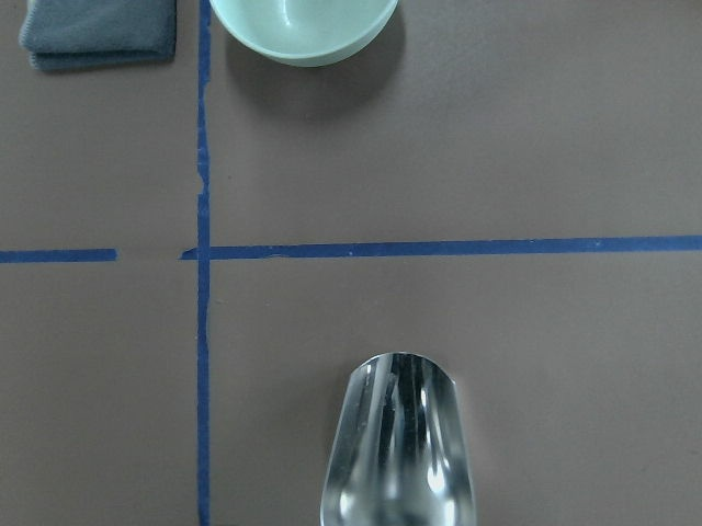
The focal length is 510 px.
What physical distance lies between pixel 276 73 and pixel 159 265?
0.573ft

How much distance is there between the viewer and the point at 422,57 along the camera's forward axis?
373mm

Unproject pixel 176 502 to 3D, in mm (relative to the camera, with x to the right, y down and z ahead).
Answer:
(-135, 187, 390)

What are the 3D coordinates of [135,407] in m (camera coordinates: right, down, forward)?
(-0.169, 0.115, 0.397)

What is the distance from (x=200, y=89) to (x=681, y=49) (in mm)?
351

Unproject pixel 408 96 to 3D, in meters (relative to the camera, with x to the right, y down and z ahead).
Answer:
(0.042, -0.121, 0.374)

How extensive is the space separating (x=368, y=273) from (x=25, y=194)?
289mm

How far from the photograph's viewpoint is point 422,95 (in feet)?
1.221

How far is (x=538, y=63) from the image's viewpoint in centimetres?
36.2

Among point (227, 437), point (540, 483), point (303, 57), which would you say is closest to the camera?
point (303, 57)

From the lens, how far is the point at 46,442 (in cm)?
40.6

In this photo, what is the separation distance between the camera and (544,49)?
0.362m

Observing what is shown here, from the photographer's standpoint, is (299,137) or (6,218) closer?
(299,137)

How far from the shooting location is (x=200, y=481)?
1.271 feet

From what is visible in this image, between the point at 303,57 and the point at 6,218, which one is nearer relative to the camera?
the point at 303,57

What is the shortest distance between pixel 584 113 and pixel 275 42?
228 millimetres

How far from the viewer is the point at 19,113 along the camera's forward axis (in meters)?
0.417

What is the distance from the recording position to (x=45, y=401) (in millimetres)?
407

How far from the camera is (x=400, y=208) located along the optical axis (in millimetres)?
373

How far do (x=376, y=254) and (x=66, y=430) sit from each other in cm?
28.5

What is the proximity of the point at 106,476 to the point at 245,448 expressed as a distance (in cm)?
11.6

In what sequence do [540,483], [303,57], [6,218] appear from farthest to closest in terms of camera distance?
[6,218] → [540,483] → [303,57]
